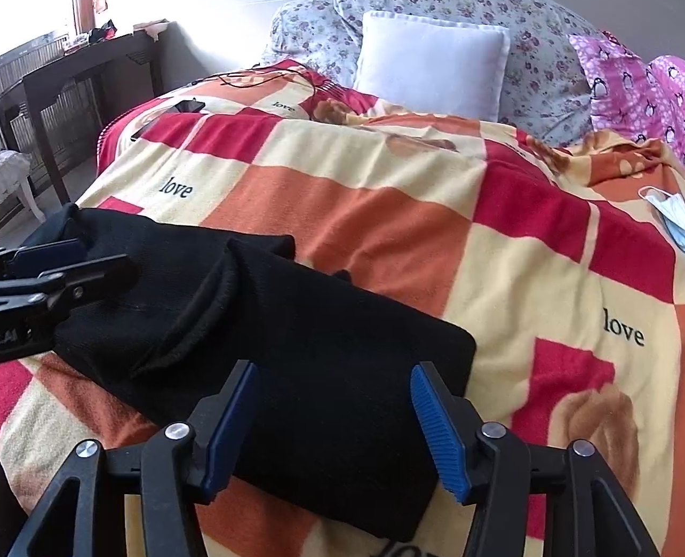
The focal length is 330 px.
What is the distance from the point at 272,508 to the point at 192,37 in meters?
1.94

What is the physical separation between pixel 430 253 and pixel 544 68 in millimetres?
817

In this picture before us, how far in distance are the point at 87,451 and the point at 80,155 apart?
8.951 ft

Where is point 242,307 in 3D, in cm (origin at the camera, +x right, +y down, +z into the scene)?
(-5.5, 1.6, 17.4)

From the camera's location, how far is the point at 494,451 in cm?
6.6

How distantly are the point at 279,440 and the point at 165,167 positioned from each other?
36.9cm

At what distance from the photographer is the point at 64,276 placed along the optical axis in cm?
9.9

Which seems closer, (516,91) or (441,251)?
(441,251)

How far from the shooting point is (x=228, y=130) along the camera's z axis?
359 mm

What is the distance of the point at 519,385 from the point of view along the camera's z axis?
178mm

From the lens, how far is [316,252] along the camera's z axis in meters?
0.25

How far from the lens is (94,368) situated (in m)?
0.15

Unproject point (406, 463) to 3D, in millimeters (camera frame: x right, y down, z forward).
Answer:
(30, 85, 133)

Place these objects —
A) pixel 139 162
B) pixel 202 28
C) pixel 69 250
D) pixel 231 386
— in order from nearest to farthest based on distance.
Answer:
1. pixel 231 386
2. pixel 69 250
3. pixel 139 162
4. pixel 202 28

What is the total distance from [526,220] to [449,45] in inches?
24.74

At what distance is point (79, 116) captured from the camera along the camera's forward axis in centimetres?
161.5

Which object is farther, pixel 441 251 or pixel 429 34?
pixel 429 34

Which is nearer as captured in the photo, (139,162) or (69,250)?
(69,250)

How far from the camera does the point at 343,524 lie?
12.8cm

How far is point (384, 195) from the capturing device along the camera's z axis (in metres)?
0.28

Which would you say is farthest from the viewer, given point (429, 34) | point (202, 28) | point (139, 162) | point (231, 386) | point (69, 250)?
point (202, 28)

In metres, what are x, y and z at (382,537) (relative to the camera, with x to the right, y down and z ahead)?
(0.020, 0.120, 0.117)

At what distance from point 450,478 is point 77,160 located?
109.08 inches
